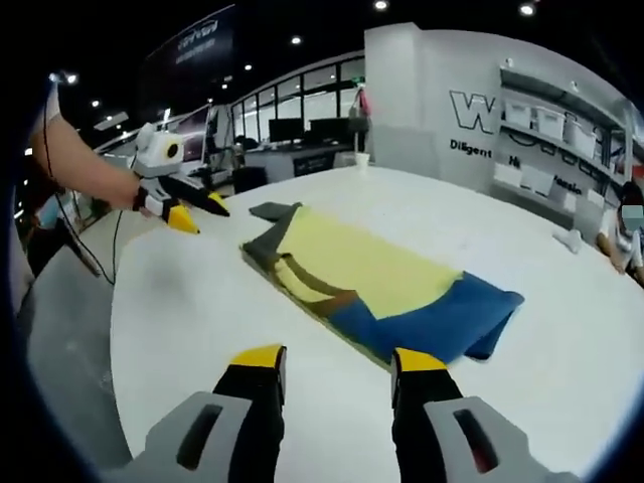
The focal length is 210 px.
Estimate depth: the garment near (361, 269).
31.5 centimeters.
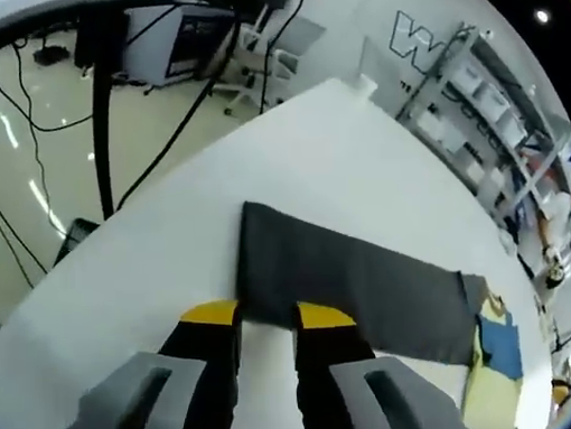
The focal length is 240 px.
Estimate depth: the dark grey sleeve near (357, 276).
19.3 centimeters.
